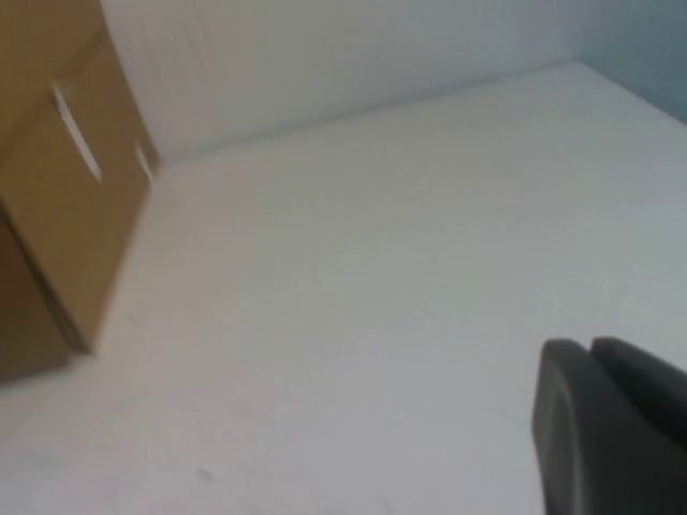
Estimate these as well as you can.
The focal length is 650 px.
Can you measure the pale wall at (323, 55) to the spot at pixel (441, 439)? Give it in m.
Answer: 0.437
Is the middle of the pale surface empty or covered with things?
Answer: Empty
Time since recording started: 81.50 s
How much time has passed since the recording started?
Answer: 81.50 s
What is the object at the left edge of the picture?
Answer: It looks like a brown cardboard box.
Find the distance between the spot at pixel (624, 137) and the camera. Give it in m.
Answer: 0.510
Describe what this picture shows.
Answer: A mostly bare pale surface with light walls behind it, a brown cardboard object on the left, and a dark gripper part at the lower right.
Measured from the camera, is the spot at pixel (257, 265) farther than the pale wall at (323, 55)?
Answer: nope
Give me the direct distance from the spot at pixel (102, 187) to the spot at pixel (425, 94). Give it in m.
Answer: 0.329
